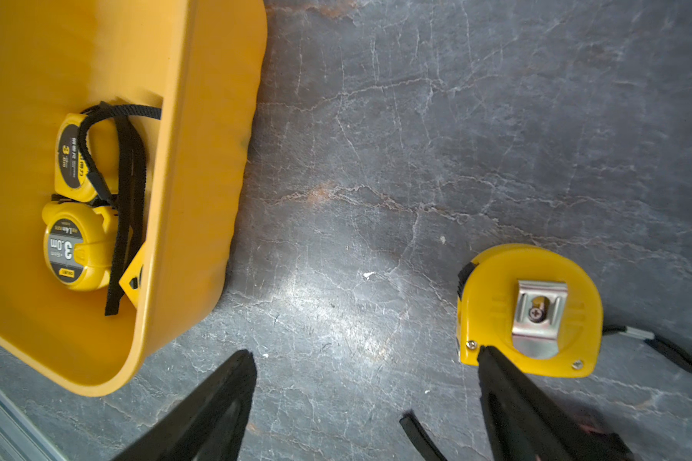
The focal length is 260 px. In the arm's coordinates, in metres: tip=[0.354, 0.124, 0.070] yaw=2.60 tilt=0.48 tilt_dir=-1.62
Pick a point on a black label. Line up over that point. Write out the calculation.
Black label: pixel (65, 236)
Spot straight below the gripper: (390, 308)
Error right in the image ≈ -0.216 m
Error up in the image ≈ 0.038 m
Image right, in the arm's axes = (cos(yaw), sin(yaw)) = (cos(2.60), sin(2.60)) = (-0.857, 0.516)
Image up, in the arm's axes = (-sin(yaw), cos(yaw)) = (-0.516, -0.857)
Move = error right × image right + error up × image up = -0.216 × (-0.857, 0.516) + 0.038 × (-0.516, -0.857) = (0.166, -0.144) m
Goal = tip + move = (0.354, 0.124) + (0.166, -0.144) = (0.520, -0.020) m
Distance to move = √(0.166² + (-0.144)²) = 0.220 m
Lined up before the move (within 0.02 m)? 0.220 ≥ 0.02, so no
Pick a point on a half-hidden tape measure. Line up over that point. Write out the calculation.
Half-hidden tape measure: pixel (529, 296)
Spot straight below the gripper: (390, 308)
Error right in the image ≈ 0.064 m
Error up in the image ≈ 0.021 m
Image right, in the arm's axes = (cos(yaw), sin(yaw)) = (cos(2.60), sin(2.60)) = (-0.857, 0.516)
Image up, in the arm's axes = (-sin(yaw), cos(yaw)) = (-0.516, -0.857)
Move = error right × image right + error up × image up = 0.064 × (-0.857, 0.516) + 0.021 × (-0.516, -0.857) = (-0.066, 0.015) m
Goal = tip + move = (0.354, 0.124) + (-0.066, 0.015) = (0.288, 0.139) m
Distance to move = √((-0.066)² + 0.015²) = 0.068 m
Lined up before the move (within 0.02 m)? 0.068 ≥ 0.02, so no
